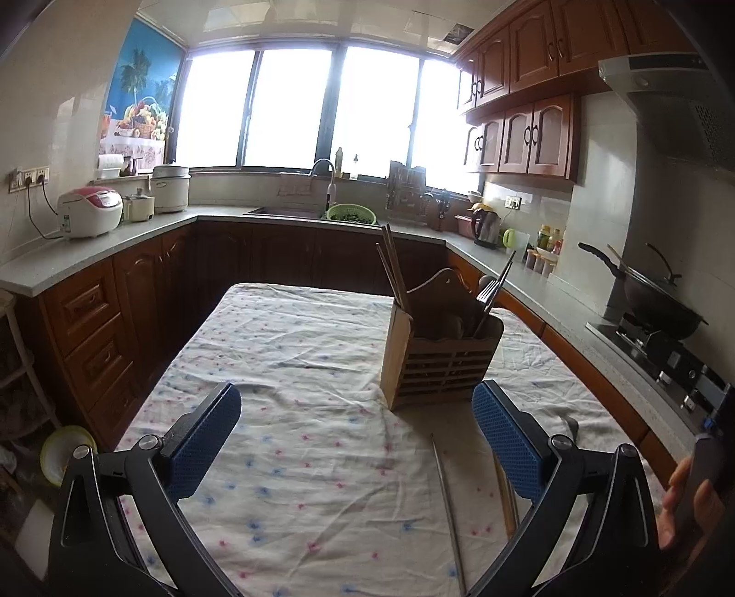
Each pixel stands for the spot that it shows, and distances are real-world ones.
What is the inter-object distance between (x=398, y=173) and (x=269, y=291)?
1470mm

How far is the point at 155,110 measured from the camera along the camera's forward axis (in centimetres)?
140.4

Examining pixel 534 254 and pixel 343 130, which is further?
pixel 343 130

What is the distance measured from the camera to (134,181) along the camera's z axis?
4.278 feet

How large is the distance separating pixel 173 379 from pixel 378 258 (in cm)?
132.5

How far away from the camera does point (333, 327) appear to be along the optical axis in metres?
0.560

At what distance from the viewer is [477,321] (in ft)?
1.272

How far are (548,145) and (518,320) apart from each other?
0.920 m

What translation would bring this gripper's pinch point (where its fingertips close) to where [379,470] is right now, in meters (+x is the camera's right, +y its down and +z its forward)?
(0.029, 0.153, 0.144)

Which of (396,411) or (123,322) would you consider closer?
(396,411)

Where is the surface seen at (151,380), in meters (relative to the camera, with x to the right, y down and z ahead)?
(-0.975, 0.381, 1.076)

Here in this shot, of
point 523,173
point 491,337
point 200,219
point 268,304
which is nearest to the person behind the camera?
point 491,337

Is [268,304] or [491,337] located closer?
[491,337]

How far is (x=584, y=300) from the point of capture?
31.93 inches

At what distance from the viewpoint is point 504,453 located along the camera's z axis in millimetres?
76

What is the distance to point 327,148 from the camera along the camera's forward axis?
197.1 centimetres

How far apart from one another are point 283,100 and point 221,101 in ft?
1.794

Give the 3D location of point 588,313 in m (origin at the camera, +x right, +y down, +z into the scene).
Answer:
(0.800, 0.042, 0.722)

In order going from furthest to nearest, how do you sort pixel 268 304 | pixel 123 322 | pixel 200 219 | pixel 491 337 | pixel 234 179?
1. pixel 234 179
2. pixel 200 219
3. pixel 123 322
4. pixel 268 304
5. pixel 491 337

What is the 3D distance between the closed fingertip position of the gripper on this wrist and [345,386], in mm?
289

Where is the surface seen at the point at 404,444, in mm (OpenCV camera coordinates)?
(63, 176, 314)

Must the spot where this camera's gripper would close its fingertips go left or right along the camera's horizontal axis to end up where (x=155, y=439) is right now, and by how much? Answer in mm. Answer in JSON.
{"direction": "left", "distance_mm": 59}

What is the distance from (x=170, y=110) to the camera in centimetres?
160.5

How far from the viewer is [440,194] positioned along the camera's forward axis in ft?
5.843

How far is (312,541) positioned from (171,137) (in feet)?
8.897

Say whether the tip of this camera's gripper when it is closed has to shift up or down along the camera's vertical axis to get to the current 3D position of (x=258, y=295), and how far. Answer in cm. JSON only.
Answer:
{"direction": "up", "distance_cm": 5.0}

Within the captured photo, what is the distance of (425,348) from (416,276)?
1.297 meters
